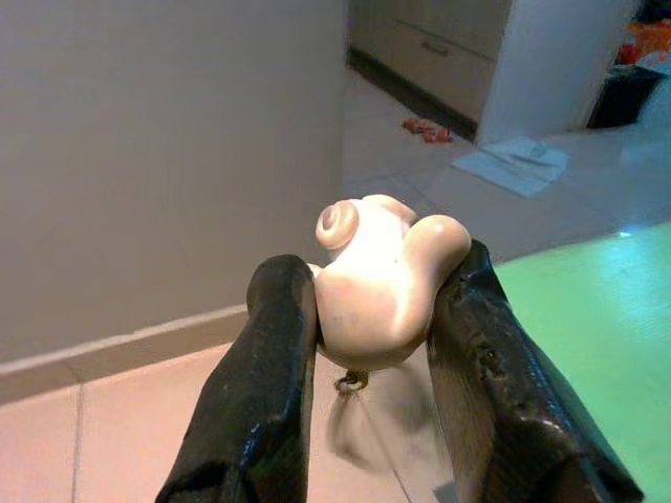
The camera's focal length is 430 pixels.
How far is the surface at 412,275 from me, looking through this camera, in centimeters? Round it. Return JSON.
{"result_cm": 8}

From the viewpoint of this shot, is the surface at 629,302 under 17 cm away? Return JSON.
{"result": false}

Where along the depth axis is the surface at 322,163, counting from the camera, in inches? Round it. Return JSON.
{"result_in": 32}

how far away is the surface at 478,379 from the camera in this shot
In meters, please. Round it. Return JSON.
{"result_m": 0.06}

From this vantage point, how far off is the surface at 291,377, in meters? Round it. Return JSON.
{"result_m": 0.06}

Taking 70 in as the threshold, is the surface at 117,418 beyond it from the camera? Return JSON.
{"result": false}

